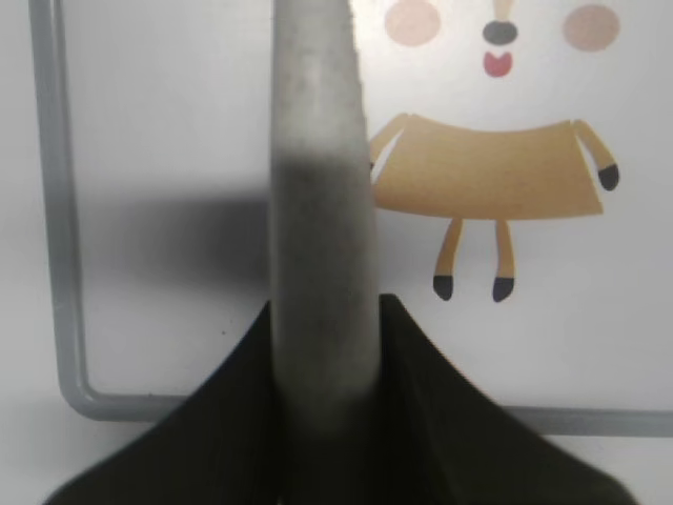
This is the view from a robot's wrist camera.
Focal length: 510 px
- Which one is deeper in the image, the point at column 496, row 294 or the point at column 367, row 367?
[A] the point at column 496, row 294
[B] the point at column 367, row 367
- [A]
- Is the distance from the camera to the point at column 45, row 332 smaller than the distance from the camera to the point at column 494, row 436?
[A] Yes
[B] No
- [B]
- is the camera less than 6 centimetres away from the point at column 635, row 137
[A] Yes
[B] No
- [B]
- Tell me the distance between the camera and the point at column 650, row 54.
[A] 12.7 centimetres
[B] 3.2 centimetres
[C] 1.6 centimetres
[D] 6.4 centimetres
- [A]
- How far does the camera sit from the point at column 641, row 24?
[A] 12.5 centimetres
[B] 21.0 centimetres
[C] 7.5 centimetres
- [A]
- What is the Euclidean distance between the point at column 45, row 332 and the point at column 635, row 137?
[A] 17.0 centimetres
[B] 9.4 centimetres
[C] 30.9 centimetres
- [A]
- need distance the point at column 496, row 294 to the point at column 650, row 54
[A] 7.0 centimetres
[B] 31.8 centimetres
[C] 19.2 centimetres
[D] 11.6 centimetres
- [A]
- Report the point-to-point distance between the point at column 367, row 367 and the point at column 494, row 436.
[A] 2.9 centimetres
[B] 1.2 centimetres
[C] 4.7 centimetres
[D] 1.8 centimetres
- [A]
